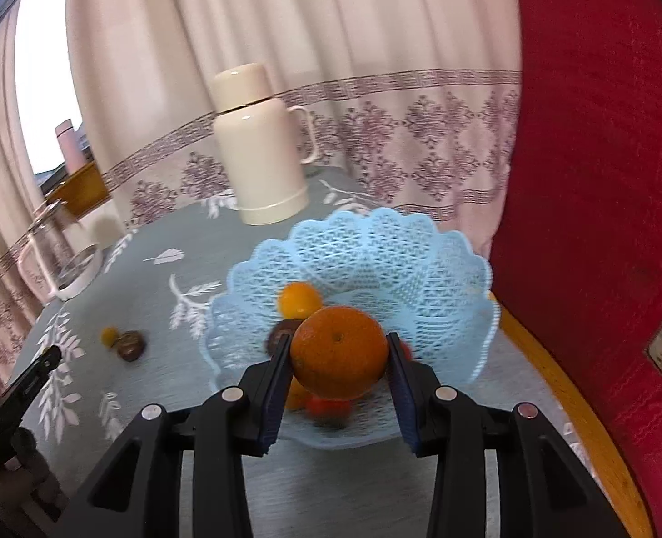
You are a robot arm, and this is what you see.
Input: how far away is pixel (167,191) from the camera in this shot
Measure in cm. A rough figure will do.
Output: I'd say 58 cm.
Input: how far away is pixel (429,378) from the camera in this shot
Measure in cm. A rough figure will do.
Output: I'd say 8 cm.
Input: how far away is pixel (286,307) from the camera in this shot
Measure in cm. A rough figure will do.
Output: I'd say 23 cm.
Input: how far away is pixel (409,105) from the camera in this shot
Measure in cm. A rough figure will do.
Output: I'd say 61 cm.
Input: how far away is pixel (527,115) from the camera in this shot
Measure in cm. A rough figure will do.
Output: I'd say 67 cm.
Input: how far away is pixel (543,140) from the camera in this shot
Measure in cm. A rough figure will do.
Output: I'd say 64 cm.
